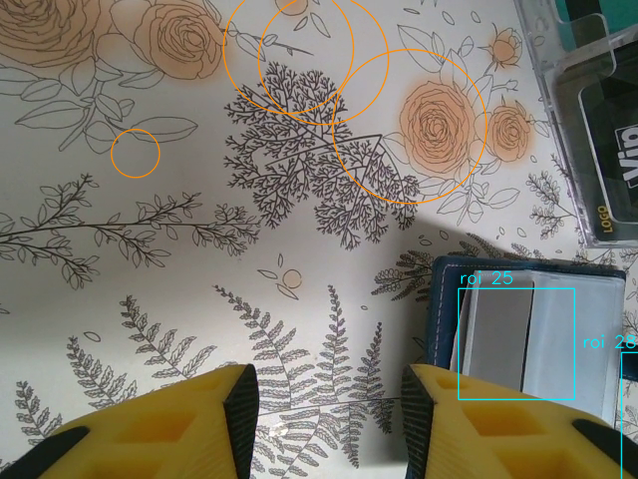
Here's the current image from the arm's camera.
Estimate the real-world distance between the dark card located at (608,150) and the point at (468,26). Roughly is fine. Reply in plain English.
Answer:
Estimated: 0.09m.
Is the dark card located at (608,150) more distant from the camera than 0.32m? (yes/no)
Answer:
no
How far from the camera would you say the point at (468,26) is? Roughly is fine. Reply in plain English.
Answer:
I'd say 0.17m.
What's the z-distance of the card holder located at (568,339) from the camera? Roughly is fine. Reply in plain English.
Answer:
I'd estimate 0.19m.
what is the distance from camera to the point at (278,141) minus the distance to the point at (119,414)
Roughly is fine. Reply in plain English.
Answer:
The gap is 0.08m.
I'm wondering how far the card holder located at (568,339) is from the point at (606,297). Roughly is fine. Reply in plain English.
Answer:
0.04m or so.
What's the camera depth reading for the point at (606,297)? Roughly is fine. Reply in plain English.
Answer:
Looks like 0.20m.
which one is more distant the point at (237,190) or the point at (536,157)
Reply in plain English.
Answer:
That's the point at (536,157).
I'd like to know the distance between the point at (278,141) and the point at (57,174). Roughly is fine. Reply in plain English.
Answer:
Around 0.07m, point to point.
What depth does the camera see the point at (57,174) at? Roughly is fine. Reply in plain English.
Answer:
That's 0.12m.
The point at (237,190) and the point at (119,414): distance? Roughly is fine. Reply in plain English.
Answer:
They're about 0.09m apart.
